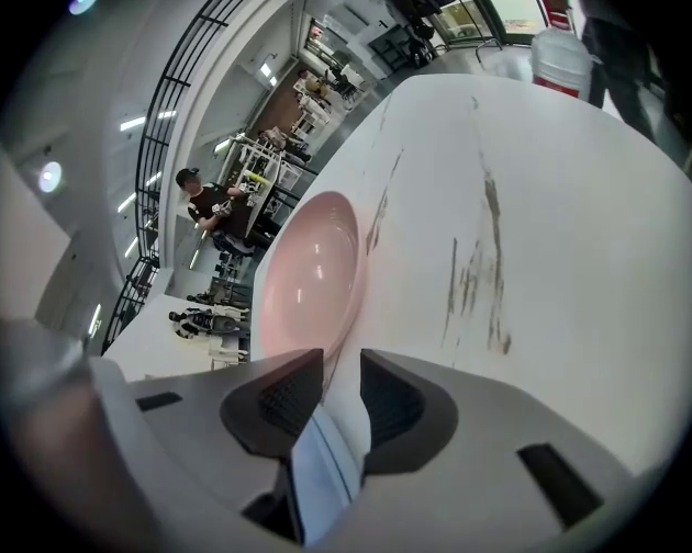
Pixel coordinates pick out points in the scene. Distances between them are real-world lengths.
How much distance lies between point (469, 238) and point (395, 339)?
0.319 ft

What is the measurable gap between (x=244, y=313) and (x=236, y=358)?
106.5 centimetres

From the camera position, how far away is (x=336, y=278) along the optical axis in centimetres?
21.0

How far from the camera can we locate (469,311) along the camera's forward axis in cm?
9.5

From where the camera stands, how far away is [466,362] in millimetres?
87

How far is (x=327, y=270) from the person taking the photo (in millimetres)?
228

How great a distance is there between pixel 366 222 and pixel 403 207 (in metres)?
0.051

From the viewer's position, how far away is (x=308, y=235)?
290 mm

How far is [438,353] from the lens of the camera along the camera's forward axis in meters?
0.102

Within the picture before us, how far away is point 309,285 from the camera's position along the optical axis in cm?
25.4

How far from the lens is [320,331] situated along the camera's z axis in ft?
0.677

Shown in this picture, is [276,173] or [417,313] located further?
[276,173]

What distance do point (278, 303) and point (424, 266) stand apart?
0.867 ft

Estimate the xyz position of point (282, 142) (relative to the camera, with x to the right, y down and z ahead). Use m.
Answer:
(-1.626, -3.461, 3.402)

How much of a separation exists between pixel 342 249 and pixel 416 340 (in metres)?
0.142

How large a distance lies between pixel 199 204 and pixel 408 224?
2.110 metres

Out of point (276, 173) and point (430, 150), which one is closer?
point (430, 150)

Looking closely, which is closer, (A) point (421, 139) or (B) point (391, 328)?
(B) point (391, 328)

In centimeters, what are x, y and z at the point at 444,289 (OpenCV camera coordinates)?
(7.2, 1.0, 11.1)

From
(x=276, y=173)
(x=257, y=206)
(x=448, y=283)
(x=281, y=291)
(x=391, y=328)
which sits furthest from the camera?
(x=257, y=206)

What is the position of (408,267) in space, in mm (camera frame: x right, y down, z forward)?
(54, -8, 138)

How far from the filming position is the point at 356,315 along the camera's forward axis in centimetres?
16.9

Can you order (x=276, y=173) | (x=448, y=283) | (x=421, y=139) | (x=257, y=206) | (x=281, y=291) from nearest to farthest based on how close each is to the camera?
(x=448, y=283), (x=421, y=139), (x=281, y=291), (x=276, y=173), (x=257, y=206)
